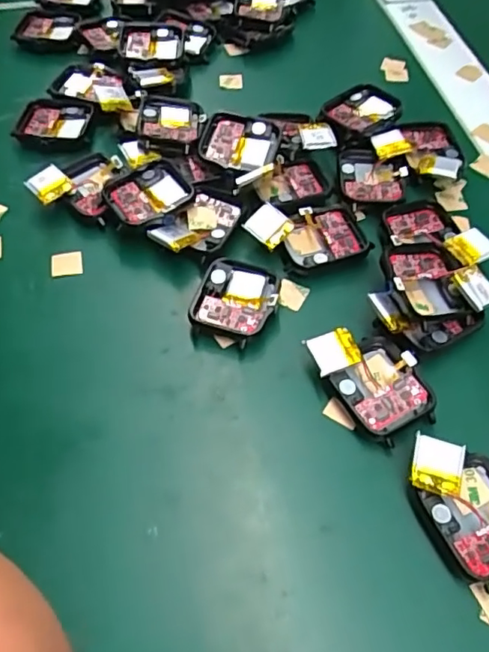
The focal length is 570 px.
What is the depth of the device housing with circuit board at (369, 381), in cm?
25.3
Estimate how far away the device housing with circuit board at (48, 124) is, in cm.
35.2
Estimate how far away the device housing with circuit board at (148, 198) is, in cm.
30.2
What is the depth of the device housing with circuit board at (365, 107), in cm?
34.6
